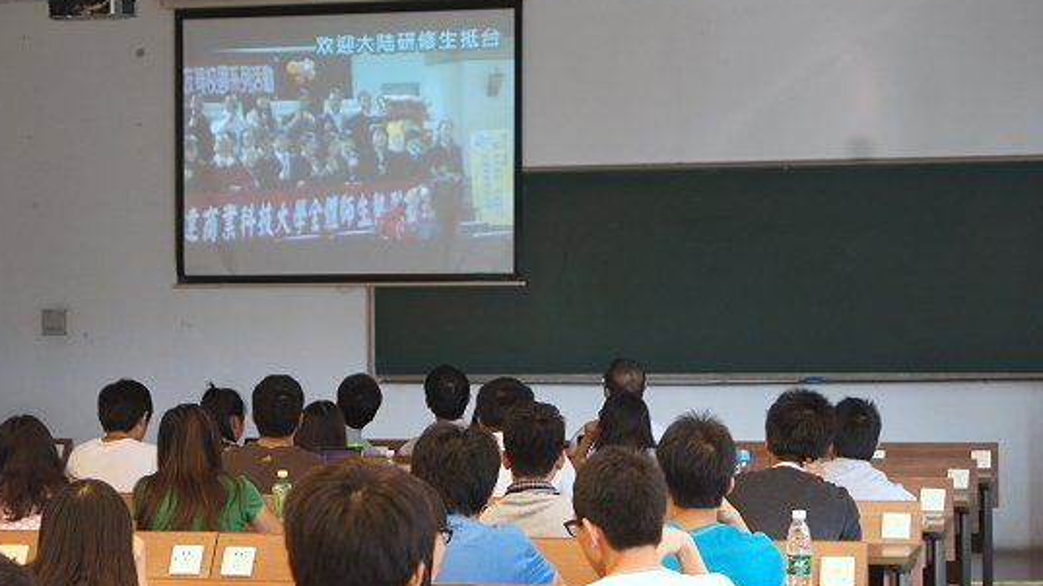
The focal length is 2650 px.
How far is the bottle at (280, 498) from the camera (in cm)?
865.4
